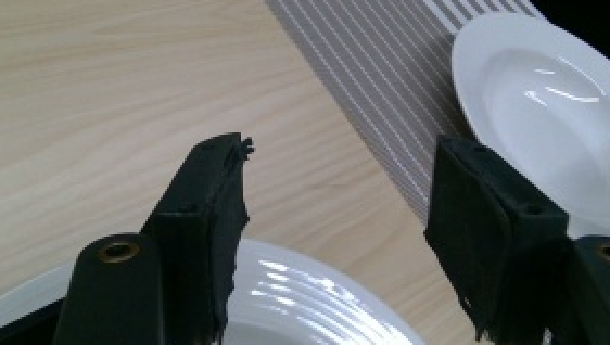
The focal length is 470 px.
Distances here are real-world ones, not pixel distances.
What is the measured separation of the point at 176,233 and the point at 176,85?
8.10 inches

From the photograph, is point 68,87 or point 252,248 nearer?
point 252,248

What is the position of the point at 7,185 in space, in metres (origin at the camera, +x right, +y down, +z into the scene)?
(-0.129, 0.006, 0.203)

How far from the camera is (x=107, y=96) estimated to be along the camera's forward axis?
0.242 m

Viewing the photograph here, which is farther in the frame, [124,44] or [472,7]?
[472,7]

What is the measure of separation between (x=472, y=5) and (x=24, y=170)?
1.264 feet

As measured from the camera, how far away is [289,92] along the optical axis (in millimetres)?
291

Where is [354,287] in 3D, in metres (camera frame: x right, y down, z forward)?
(0.020, 0.046, 0.193)

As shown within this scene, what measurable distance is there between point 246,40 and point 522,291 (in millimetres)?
258

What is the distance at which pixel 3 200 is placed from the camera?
0.199m

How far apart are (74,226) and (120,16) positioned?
13.4cm

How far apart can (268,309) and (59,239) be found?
0.095 m

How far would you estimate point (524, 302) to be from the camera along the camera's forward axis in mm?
75

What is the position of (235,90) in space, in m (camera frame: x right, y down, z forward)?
(-0.041, -0.049, 0.276)

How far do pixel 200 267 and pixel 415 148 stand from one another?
0.248 m

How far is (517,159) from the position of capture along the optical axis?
0.331 meters

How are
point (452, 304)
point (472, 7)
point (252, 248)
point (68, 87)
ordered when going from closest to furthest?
point (252, 248)
point (68, 87)
point (452, 304)
point (472, 7)

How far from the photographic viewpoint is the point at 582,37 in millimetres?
495

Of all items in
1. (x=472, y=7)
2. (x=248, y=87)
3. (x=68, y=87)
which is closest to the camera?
(x=68, y=87)

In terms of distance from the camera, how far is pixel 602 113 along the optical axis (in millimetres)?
379

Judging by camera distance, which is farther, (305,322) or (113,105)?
(113,105)

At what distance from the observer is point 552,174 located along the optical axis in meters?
0.339

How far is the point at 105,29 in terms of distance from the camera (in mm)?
263
